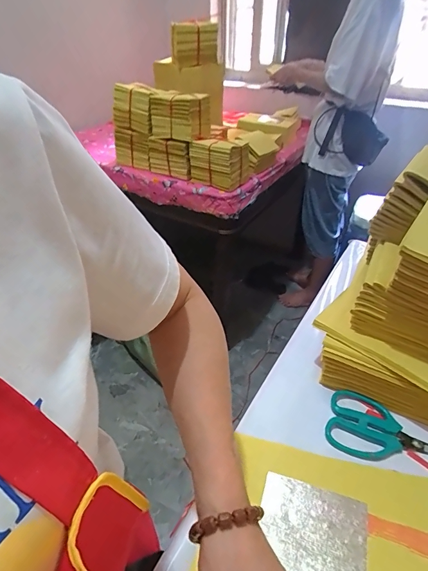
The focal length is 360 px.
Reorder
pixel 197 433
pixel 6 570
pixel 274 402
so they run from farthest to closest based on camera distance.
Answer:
pixel 274 402 > pixel 197 433 > pixel 6 570

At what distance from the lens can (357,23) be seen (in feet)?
3.566

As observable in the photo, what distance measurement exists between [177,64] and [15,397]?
1.570 metres

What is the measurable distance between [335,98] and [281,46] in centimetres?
80.0

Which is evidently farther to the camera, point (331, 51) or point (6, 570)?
point (331, 51)

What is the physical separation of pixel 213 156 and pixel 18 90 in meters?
1.077

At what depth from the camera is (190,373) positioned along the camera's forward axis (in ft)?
1.007

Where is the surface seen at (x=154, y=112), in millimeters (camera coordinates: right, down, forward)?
(-204, -591, 1243)

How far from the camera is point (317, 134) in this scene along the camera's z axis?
1.454m

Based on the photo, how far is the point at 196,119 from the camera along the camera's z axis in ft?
3.985

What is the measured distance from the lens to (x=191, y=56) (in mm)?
1407

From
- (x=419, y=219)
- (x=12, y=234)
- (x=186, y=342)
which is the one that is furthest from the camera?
(x=419, y=219)

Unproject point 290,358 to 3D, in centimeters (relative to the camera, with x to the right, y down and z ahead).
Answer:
(13.8, 13.1, 65.2)

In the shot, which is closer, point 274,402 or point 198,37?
point 274,402

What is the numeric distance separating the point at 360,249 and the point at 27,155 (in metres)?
0.739

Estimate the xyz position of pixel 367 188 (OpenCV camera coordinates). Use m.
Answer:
(0.800, -0.503, 1.885)

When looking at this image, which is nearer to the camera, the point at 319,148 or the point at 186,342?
the point at 186,342

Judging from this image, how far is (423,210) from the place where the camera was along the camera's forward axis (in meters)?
0.461

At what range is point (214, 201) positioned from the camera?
1.233 m

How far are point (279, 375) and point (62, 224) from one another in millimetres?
540

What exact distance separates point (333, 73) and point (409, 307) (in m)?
1.216

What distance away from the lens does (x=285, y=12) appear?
1808mm

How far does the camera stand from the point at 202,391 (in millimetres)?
297
